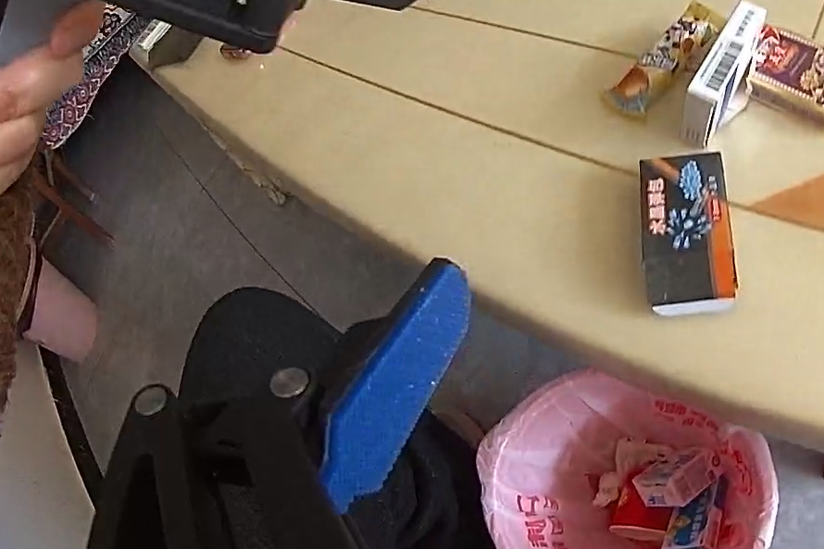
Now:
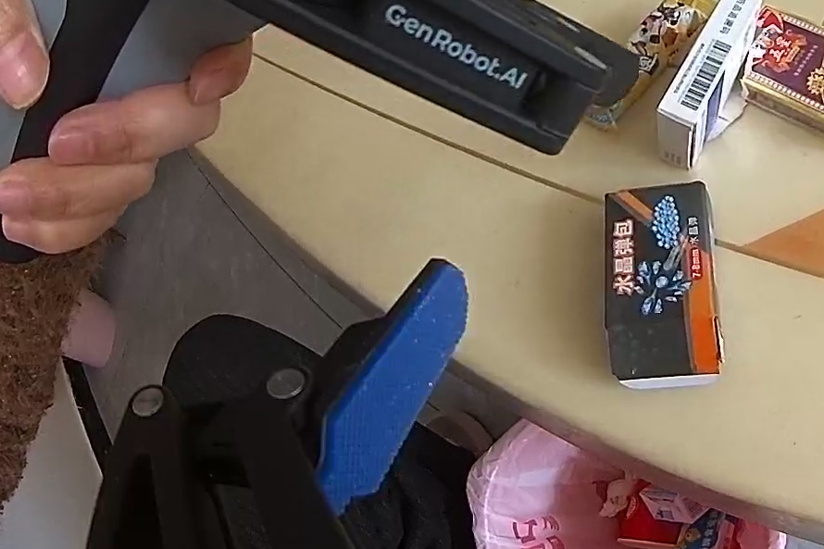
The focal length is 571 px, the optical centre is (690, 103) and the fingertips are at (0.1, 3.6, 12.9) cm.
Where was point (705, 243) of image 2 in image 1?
[722, 196]
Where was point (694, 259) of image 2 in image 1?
[714, 207]
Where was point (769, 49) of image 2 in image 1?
[769, 55]
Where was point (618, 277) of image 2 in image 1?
[653, 221]
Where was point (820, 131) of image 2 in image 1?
[810, 119]
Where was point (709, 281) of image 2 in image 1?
[727, 224]
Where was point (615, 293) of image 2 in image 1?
[650, 233]
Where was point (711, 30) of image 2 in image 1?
[727, 33]
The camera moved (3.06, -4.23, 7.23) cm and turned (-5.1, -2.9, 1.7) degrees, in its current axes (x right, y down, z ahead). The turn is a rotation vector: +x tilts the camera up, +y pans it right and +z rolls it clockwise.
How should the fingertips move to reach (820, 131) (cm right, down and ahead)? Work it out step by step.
Same point in image 1: (810, 119)
Lens distortion: small
Without the rotation = (810, 119) rotated by (5.1, 2.9, -1.7) degrees = (840, 64)
Disparity in y = 64 − 131 = -67 px
Pixels from centre = 64 − 103 = -39 px
Depth = (focal length × move down − pixels from centre × move ahead) / disparity = (571 × (-4.23) − (-39) × 7.23) / (-67) = (-2415.33 − (-281.97)) / (-67) = -2133.36 / (-67) = 31.8 cm
Right of the camera = (x − centre x) × depth / focal length = (820 − 690) × 31.8 / 571 = 7.2 cm
Down from the camera = (y − centre y) × depth / focal length = (131 − 103) × 31.8 / 571 = 1.6 cm
Offset = (right, down, depth) − fingertips = (7.2, 1.6, 31.8) − (0.1, 3.6, 12.9) = (7.1, -2.0, 18.9) cm
Would the fingertips close on that exact spot? no
